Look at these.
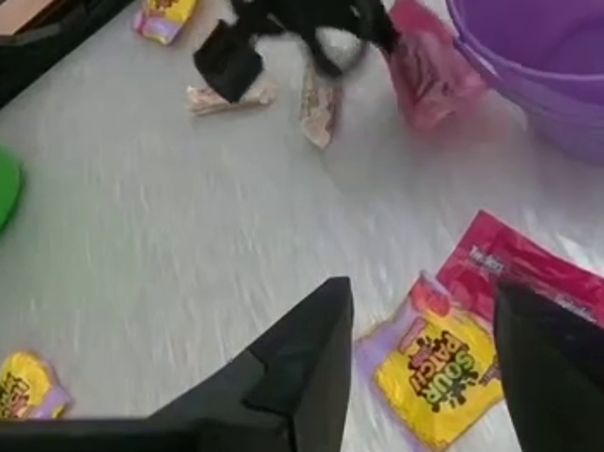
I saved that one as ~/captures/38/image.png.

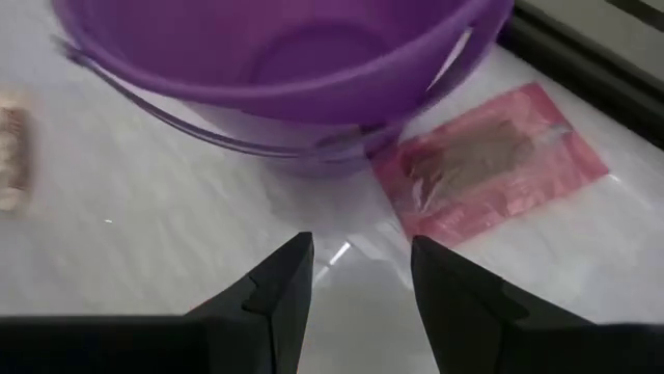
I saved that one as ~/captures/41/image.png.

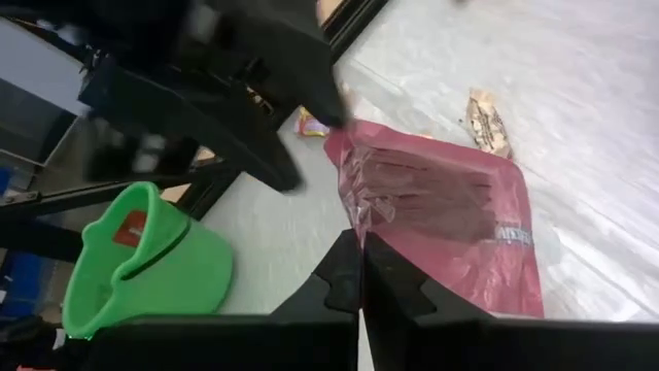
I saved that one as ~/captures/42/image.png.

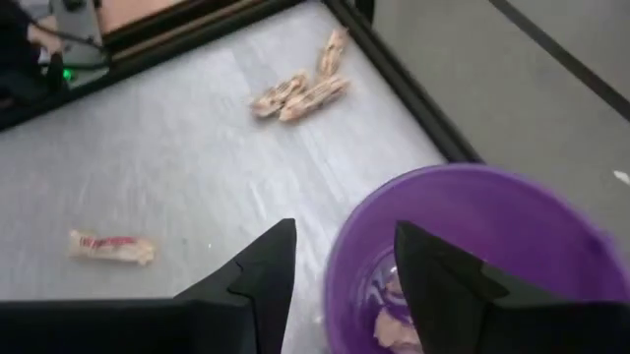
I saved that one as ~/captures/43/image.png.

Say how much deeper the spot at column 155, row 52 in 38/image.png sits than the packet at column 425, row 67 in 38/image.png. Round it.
8in.
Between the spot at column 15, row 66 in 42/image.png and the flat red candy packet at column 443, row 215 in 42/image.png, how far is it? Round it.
207in.
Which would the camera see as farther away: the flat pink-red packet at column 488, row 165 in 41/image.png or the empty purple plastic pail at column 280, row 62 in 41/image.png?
The empty purple plastic pail.
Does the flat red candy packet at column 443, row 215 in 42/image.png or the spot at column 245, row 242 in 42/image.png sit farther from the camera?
The spot at column 245, row 242 in 42/image.png.
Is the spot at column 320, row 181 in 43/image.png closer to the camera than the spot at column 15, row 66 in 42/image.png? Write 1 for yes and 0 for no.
1
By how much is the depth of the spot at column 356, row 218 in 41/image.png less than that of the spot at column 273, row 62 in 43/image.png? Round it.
8in.
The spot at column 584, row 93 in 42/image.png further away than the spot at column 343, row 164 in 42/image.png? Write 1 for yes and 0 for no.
1
